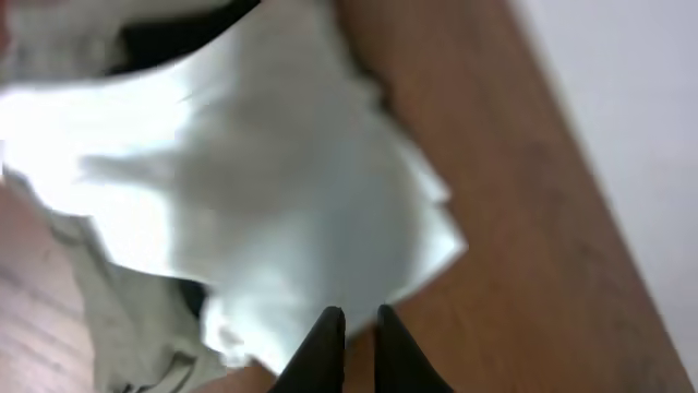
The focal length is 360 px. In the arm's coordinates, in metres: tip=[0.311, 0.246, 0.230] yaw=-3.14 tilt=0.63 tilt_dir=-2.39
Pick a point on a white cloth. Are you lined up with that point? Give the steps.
White cloth: at (253, 187)
Going straight down, the gripper lands at: (226, 228)
Gap right in the image: about 0.022 m
Gap up in the image: about 0.032 m
Image right, in the arm's axes = (cos(yaw), sin(yaw)) = (cos(-3.14), sin(-3.14)) = (-1.000, -0.002)
Image up, in the arm's axes = (-sin(yaw), cos(yaw)) = (0.002, -1.000)
Move = gap right * image right + gap up * image up = 0.022 * (-1.000, -0.002) + 0.032 * (0.002, -1.000) = (-0.022, -0.032) m
Target = tip + move = (0.311, 0.246) + (-0.022, -0.032) = (0.289, 0.214) m
Length of the move = sqrt((-0.022)^2 + (-0.032)^2) = 0.039 m
Lined up (within 0.02 m)? 0.039 >= 0.02, so no
